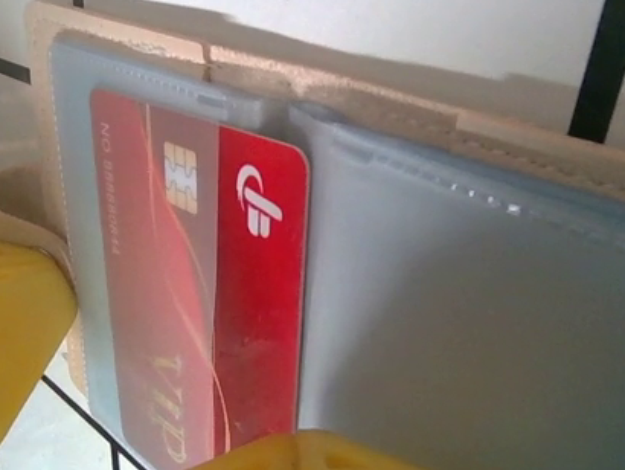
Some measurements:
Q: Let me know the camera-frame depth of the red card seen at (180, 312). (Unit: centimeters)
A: 11.3 cm.
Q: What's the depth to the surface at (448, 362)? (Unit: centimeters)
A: 7.8 cm.
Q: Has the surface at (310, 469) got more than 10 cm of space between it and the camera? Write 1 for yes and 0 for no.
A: 0
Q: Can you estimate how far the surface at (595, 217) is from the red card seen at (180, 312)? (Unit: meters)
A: 0.076 m.
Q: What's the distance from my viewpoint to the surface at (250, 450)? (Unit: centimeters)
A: 8.2 cm.
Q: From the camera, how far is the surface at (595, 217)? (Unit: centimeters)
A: 6.2 cm.
